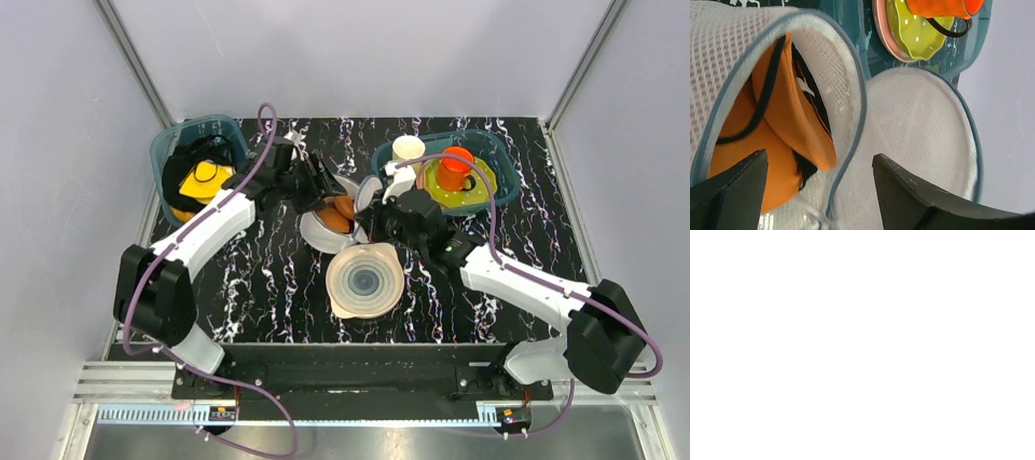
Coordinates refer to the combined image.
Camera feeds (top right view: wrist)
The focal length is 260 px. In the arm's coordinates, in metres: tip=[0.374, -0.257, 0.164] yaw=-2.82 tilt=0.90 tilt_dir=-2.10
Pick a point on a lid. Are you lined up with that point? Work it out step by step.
Lid: at (910, 128)
Going straight down, the gripper lands at: (769, 131)
Error right in the image ≈ 0.068 m
Error up in the image ≈ 0.006 m
Image right, in the arm's axes = (cos(yaw), sin(yaw)) = (cos(-2.82), sin(-2.82)) = (-0.949, -0.316)
Image up, in the arm's axes = (-sin(yaw), cos(yaw)) = (0.316, -0.949)
Move = error right × image right + error up × image up = 0.068 × (-0.949, -0.316) + 0.006 × (0.316, -0.949) = (-0.063, -0.027) m
New position = tip + move = (0.374, -0.257) + (-0.063, -0.027) = (0.311, -0.284) m
Distance to move = √((-0.063)² + (-0.027)²) = 0.069 m
Lined up (within 0.02 m)? 0.069 ≥ 0.02, so no
